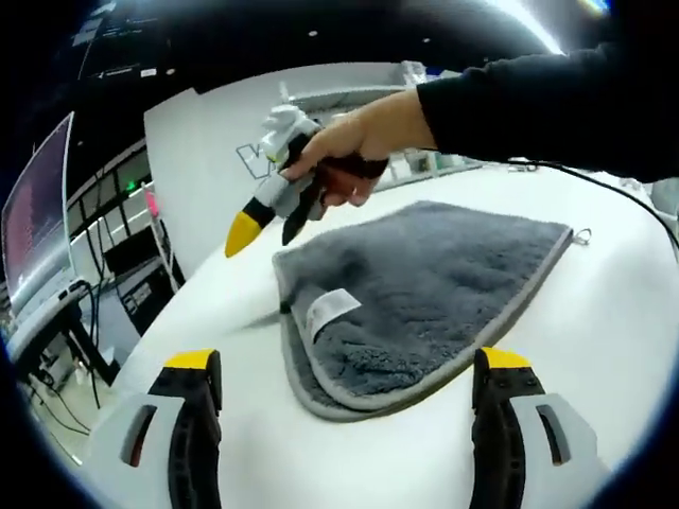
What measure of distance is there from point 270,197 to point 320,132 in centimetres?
9.2

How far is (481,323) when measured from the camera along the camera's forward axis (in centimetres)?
12.6

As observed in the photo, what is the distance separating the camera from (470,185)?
0.715 m

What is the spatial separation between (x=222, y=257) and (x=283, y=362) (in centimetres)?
60.2

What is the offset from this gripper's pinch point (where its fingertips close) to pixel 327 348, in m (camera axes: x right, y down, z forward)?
(-0.008, 0.013, 0.018)

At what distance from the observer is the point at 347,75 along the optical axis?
2.362 metres

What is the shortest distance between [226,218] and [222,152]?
79.4 cm

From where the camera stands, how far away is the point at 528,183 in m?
0.522

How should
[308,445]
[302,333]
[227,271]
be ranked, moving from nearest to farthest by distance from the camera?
[308,445], [302,333], [227,271]

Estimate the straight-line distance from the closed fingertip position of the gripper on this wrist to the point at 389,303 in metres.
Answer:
0.064

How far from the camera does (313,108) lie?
2.223 metres

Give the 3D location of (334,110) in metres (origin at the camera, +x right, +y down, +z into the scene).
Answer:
(-0.106, -1.800, 2.429)

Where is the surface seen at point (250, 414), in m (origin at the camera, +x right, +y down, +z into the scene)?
(-0.061, 0.105, 0.112)

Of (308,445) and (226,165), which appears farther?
(226,165)

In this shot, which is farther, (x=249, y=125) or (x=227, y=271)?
(x=249, y=125)

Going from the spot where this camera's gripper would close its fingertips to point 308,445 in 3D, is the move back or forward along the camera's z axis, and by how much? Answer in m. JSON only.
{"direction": "back", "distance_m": 0.038}

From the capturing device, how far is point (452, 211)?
1.243 feet

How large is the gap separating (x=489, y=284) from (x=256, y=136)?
9.103 feet

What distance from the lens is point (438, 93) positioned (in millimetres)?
160

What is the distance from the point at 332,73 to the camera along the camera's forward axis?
230.3 centimetres

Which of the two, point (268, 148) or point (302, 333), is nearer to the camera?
point (302, 333)

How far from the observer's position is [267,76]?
207.0 centimetres

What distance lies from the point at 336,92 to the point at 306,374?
2436mm

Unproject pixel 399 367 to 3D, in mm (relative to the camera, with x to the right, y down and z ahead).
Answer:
(32, 64, 114)

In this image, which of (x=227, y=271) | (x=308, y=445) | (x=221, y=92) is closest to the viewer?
(x=308, y=445)

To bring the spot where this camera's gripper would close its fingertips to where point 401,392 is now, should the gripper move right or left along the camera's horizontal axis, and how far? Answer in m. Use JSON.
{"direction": "right", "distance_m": 0.034}

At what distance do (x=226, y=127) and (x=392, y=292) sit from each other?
2794mm
